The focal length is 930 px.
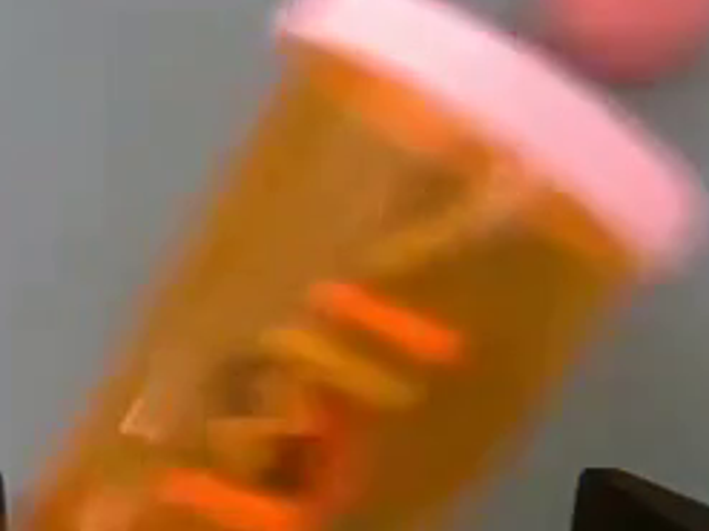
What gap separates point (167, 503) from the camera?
9.5 cm

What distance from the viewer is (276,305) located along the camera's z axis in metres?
0.093

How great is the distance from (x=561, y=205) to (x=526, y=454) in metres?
0.045

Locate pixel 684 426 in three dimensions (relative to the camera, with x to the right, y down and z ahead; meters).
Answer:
(0.041, 0.020, 0.123)

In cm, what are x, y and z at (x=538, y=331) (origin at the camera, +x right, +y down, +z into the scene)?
(1.8, 0.7, 9.6)

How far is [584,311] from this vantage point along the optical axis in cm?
9.7

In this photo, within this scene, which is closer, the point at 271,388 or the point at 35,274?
the point at 271,388

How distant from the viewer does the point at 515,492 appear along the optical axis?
12.4 cm

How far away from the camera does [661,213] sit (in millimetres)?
94

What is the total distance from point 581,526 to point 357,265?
0.045m

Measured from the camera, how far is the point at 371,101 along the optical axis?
0.301 feet

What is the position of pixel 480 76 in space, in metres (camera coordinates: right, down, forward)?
(0.011, -0.017, 0.090)

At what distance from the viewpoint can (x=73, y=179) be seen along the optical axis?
13.3 centimetres

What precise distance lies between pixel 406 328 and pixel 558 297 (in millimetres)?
15

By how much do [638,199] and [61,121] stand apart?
82 mm

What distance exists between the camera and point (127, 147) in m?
0.132

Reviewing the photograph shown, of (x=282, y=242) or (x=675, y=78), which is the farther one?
(x=675, y=78)

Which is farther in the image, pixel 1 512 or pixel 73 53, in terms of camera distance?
pixel 73 53

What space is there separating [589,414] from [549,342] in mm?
30

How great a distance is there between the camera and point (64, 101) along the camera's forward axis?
0.134m

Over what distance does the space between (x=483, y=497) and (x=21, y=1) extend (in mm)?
97
